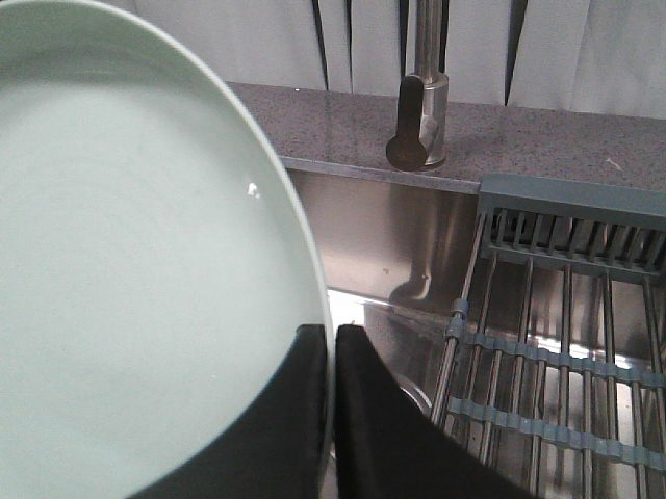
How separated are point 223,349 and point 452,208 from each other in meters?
0.44

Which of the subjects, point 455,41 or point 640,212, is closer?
point 640,212

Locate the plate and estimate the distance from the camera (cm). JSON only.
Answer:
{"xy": [136, 261], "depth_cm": 15.0}

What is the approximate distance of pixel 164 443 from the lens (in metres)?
0.14

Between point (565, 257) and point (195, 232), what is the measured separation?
0.46 metres

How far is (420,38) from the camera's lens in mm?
477

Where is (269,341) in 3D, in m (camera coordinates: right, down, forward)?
(-0.017, 0.030, 0.140)

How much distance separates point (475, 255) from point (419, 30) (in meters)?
0.21

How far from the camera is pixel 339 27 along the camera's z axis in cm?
65.5

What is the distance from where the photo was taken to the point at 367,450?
0.07 m

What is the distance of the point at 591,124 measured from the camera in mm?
585

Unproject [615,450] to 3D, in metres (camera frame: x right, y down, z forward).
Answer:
(0.204, 0.157, 0.373)

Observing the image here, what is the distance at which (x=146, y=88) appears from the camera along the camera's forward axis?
14.5 cm

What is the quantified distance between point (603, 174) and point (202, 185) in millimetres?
481

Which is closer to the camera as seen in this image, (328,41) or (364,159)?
(364,159)

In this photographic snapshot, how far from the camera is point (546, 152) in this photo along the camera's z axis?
551mm

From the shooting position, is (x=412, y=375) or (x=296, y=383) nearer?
(x=296, y=383)

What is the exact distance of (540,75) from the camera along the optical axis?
599 mm
